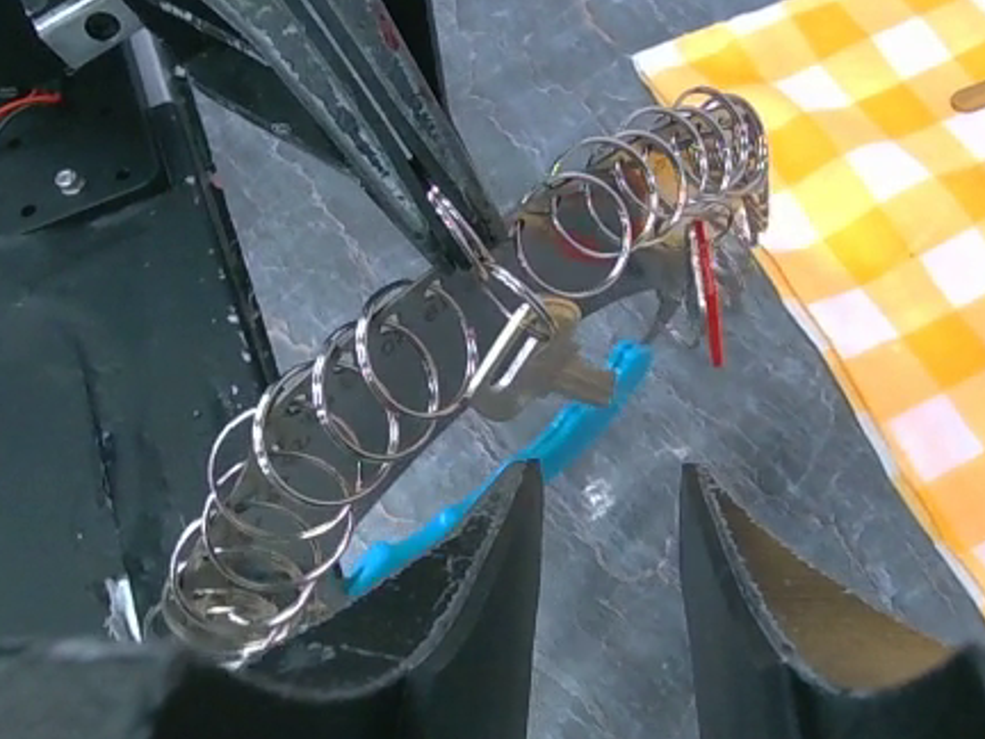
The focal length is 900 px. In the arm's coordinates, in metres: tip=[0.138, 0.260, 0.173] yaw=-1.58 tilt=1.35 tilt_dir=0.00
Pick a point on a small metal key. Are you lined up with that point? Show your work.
Small metal key: at (546, 354)
Where the gripper would land, going straight down: (641, 648)
Error right in the picture: about -0.010 m
Error up in the picture: about 0.021 m
Picture right, in the arm's axes = (cos(yaw), sin(yaw)) = (cos(-1.58), sin(-1.58)) = (-0.009, -1.000)
Picture up, in the arm's axes = (-sin(yaw), cos(yaw)) = (1.000, -0.009)
Move = error right * picture right + error up * picture up = -0.010 * (-0.009, -1.000) + 0.021 * (1.000, -0.009) = (0.021, 0.010) m
Target = tip + move = (0.138, 0.260) + (0.021, 0.010) = (0.159, 0.270) m
Distance to move = sqrt(0.021^2 + 0.010^2) = 0.023 m
Lined up (within 0.02 m)? 0.023 >= 0.02, so no
